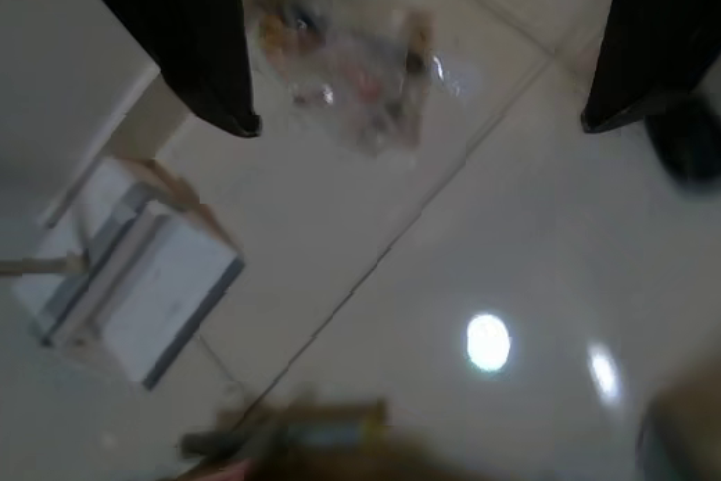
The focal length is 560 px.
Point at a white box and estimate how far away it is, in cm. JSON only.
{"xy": [142, 280], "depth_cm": 79.5}
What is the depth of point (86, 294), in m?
0.778
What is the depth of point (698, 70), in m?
0.082
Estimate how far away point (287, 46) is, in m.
0.769
